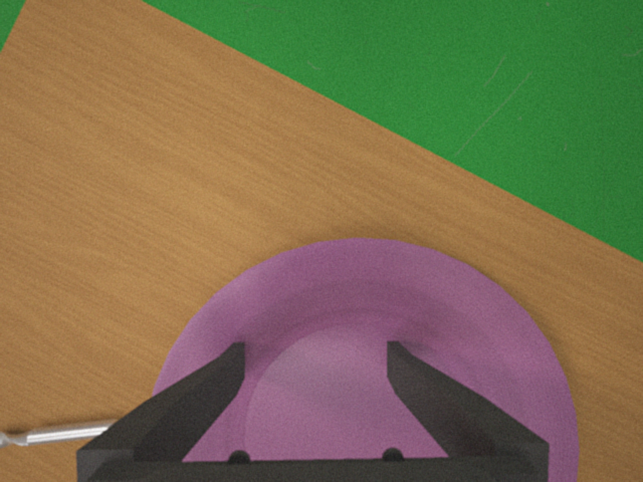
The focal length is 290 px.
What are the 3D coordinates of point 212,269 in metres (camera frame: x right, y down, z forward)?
(-0.057, 0.015, 0.150)

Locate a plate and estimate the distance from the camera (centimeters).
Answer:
(339,353), 14.7 centimeters

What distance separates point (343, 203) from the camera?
15.0 centimetres

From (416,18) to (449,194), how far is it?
0.092 meters

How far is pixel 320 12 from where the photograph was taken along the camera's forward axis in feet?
0.486

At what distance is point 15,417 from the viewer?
152mm

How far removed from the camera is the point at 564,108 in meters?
0.149

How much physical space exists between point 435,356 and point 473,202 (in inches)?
3.22

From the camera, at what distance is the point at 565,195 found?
15.0cm

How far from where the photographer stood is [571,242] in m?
0.150

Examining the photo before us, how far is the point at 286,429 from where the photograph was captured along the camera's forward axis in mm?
148

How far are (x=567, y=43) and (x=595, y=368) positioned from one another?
6.65 inches

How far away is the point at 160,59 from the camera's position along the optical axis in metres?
0.148

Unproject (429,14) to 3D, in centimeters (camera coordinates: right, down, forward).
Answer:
(5.5, -11.6, 14.8)
